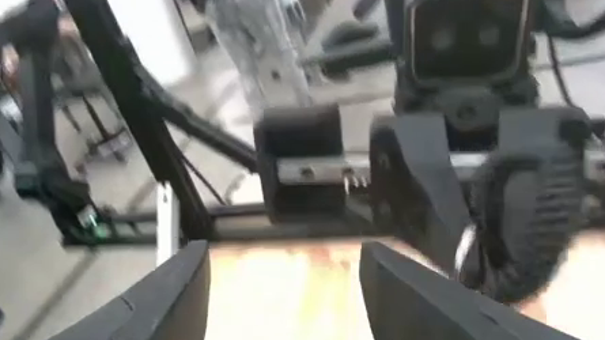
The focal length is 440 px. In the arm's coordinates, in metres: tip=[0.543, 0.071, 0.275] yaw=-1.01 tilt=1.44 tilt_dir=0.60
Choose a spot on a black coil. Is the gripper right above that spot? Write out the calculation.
Black coil: pixel (525, 227)
Going straight down, the gripper lands: below the image
Gap right in the image ≈ 0.067 m
Gap up in the image ≈ 0.016 m
Image right, in the arm's axes = (cos(yaw), sin(yaw)) = (cos(-1.01), sin(-1.01)) = (0.532, -0.847)
Image up, in the arm's axes = (-sin(yaw), cos(yaw)) = (0.847, 0.532)
Move = gap right × image right + gap up × image up = 0.067 × (0.532, -0.847) + 0.016 × (0.847, 0.532) = (0.049, -0.048) m
Target = tip + move = (0.543, 0.071) + (0.049, -0.048) = (0.592, 0.023) m
Length of the move = √(0.049² + (-0.048)²) = 0.069 m
Lined up (within 0.02 m)? 0.069 ≥ 0.02, so no
